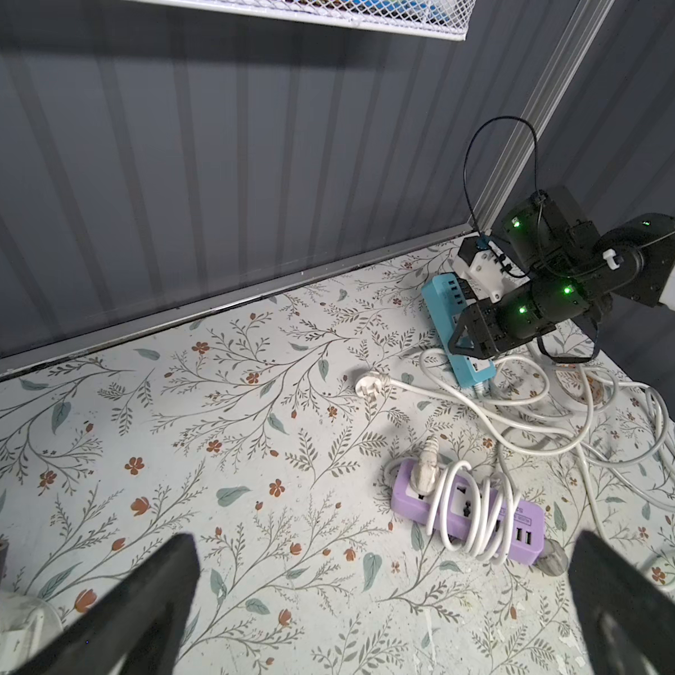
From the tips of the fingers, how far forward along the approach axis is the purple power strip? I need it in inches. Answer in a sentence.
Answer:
Looking down the gripper's axis, the fingertips are behind the purple power strip by 8.7 inches.
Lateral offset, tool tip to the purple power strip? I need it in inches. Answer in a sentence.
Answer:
The side-to-side move that centers the gripper on the purple power strip is 1.2 inches to the right.
